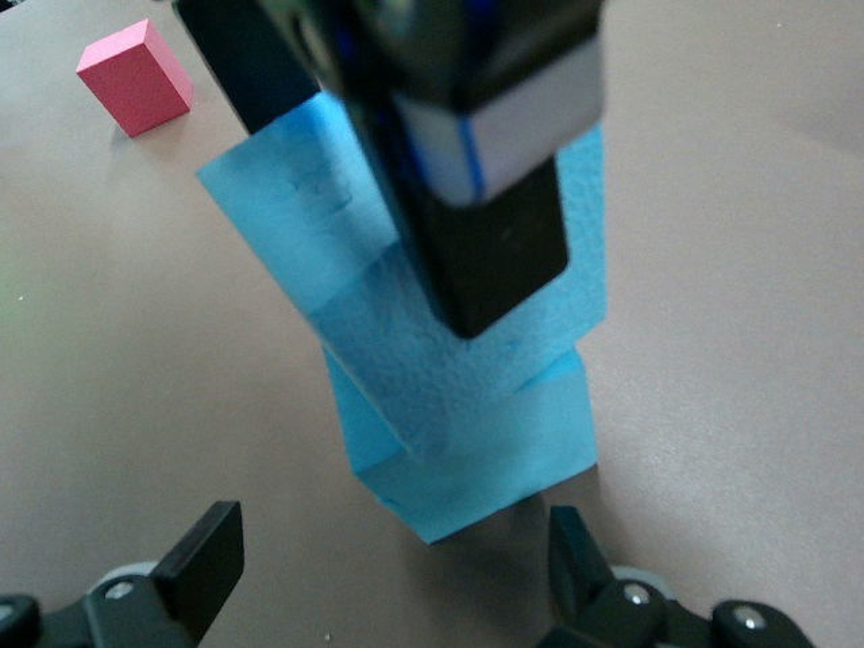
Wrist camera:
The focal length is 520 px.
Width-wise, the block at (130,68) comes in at 7.4 centimeters.
